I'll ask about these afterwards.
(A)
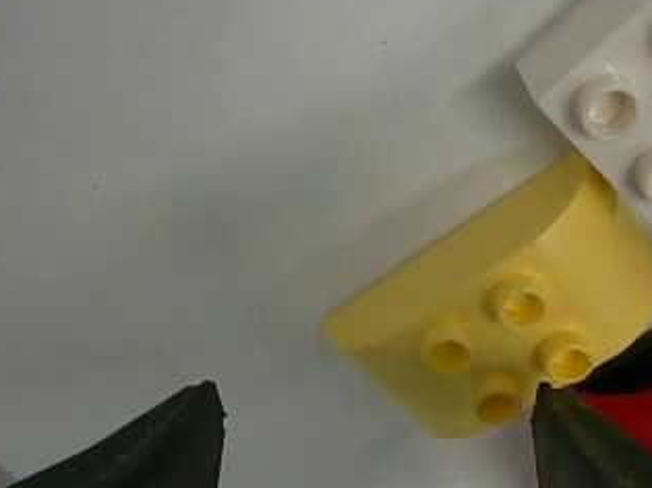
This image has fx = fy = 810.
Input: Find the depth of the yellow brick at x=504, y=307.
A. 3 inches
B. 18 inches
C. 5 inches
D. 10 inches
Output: C
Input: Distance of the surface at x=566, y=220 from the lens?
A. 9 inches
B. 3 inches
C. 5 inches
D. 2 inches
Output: C
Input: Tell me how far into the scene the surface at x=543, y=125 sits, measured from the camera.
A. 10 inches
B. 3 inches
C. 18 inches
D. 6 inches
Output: D
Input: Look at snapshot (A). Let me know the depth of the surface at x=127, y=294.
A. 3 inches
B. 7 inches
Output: B
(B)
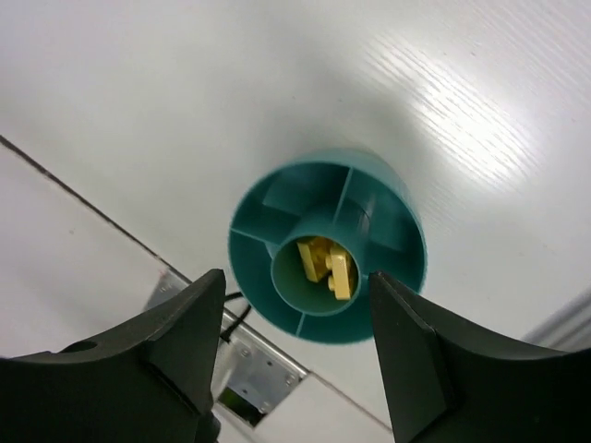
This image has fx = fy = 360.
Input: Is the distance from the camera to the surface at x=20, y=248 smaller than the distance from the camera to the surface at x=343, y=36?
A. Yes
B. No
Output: B
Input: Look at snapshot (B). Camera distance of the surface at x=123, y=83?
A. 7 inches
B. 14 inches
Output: B
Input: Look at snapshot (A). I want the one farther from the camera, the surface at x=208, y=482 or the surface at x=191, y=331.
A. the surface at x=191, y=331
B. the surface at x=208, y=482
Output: A
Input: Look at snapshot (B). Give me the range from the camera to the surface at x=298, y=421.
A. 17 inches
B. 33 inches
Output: A
